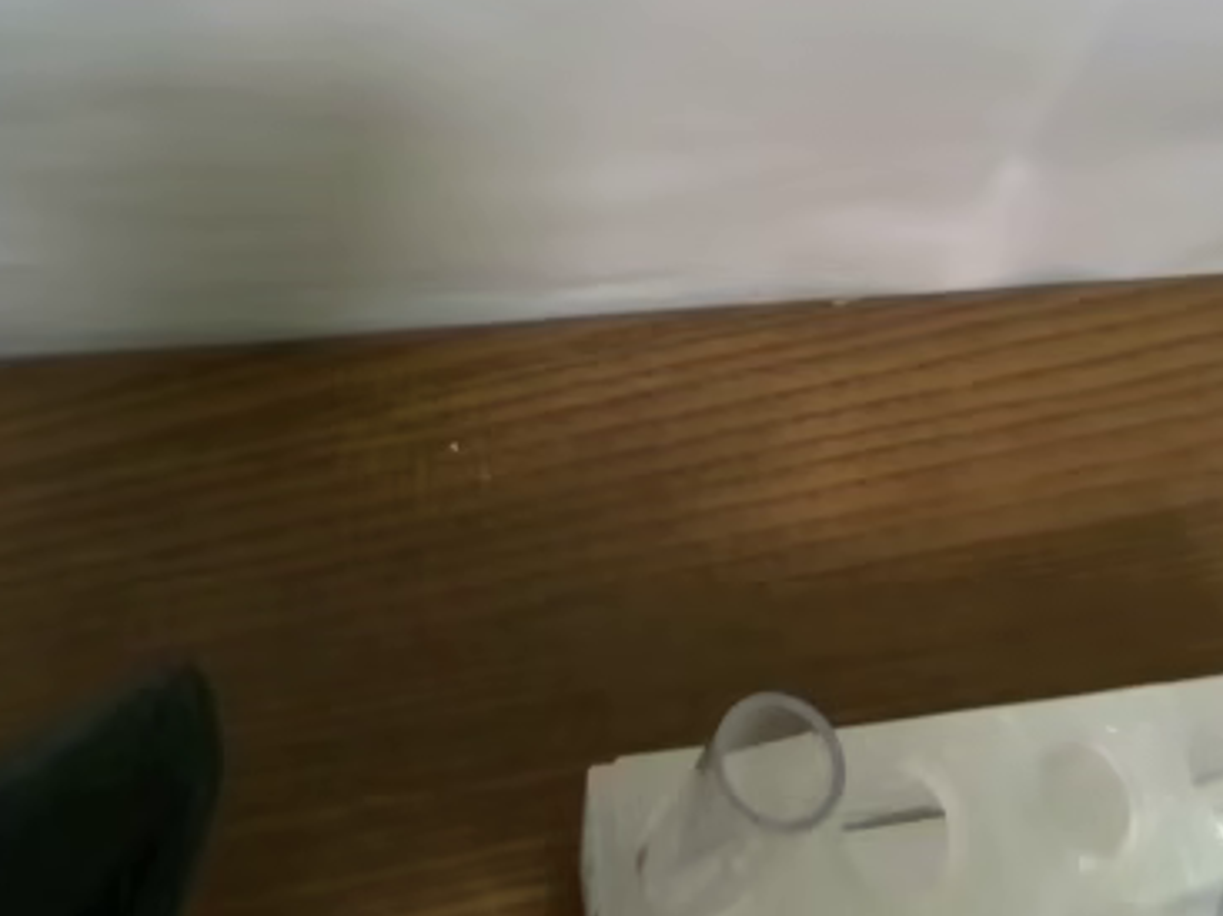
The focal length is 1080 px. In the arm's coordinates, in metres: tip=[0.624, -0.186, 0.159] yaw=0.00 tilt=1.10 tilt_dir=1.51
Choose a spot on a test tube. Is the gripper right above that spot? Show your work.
Test tube: pixel (763, 790)
Spot straight below the gripper: (672, 872)
Error right in the image ≈ 0.013 m
Error up in the image ≈ 0.012 m
Image right, in the arm's axes = (cos(yaw), sin(yaw)) = (cos(0.00), sin(0.00)) = (1.000, 0.000)
Image up, in the arm's axes = (-sin(yaw), cos(yaw)) = (0.000, 1.000)
Move = error right × image right + error up × image up = 0.013 × (1.000, 0.000) + 0.012 × (0.000, 1.000) = (0.013, 0.012) m
Goal = tip + move = (0.624, -0.186) + (0.013, 0.012) = (0.637, -0.174) m
Length of the move = √(0.013² + 0.012²) = 0.018 m
Lined up (within 0.02 m)? 0.018 < 0.02, so yes
